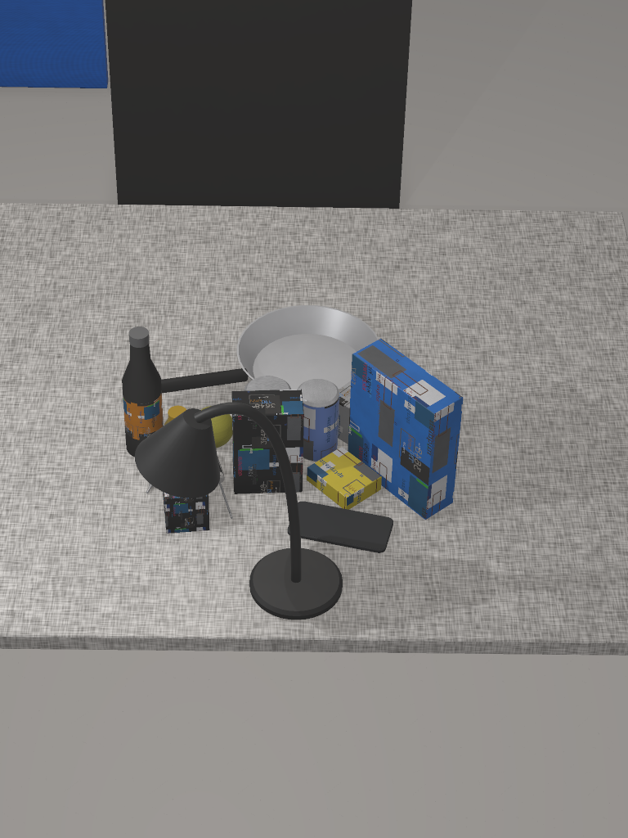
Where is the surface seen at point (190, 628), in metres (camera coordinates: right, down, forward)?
(-0.176, 0.300, 2.595)

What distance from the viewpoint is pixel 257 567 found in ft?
8.736

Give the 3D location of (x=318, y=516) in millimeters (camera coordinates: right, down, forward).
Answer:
(7, 148, 2758)

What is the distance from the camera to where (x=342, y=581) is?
2651mm

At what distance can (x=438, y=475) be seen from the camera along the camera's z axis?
2.725 meters

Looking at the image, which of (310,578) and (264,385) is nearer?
(310,578)

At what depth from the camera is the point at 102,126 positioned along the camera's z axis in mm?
4718

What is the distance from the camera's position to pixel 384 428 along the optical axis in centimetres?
274.4

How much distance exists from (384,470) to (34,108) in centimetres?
233.0

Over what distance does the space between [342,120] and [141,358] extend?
1.684 m

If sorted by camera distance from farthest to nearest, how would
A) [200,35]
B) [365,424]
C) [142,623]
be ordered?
[200,35], [365,424], [142,623]

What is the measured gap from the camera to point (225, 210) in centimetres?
336.3

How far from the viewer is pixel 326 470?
9.198 ft

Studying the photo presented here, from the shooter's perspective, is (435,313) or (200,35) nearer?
(435,313)

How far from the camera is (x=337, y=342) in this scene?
3077mm

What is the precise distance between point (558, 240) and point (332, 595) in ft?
3.267

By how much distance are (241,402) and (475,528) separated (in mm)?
404
